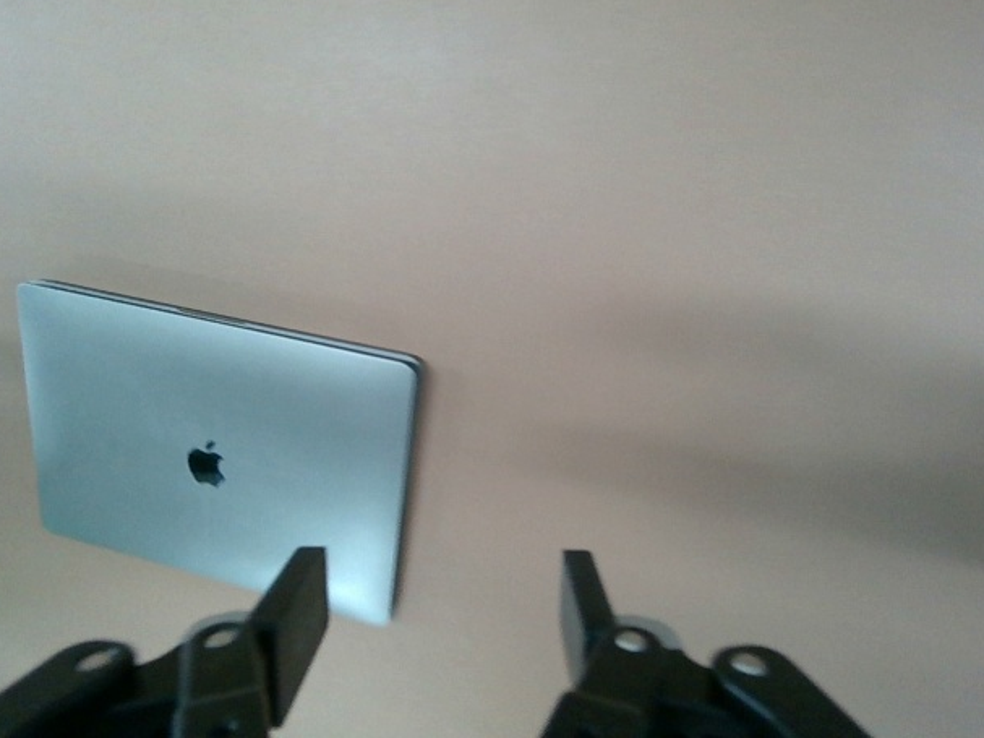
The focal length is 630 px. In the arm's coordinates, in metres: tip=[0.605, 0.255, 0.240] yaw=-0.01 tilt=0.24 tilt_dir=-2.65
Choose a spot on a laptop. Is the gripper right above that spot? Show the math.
Laptop: pixel (209, 445)
Spot straight below the gripper: (549, 359)
Error right in the picture ≈ -0.244 m
Error up in the picture ≈ -0.072 m
Picture right, in the arm's axes = (cos(yaw), sin(yaw)) = (cos(-0.01), sin(-0.01)) = (1.000, -0.010)
Picture up, in the arm's axes = (-sin(yaw), cos(yaw)) = (0.010, 1.000)
Move = error right × picture right + error up × picture up = -0.244 × (1.000, -0.010) + (-0.072) × (0.010, 1.000) = (-0.245, -0.070) m
Target = tip + move = (0.605, 0.255) + (-0.245, -0.070) = (0.360, 0.185) m
Length of the move = √((-0.245)² + (-0.070)²) = 0.255 m
Lined up (within 0.02 m)? 0.255 ≥ 0.02, so no
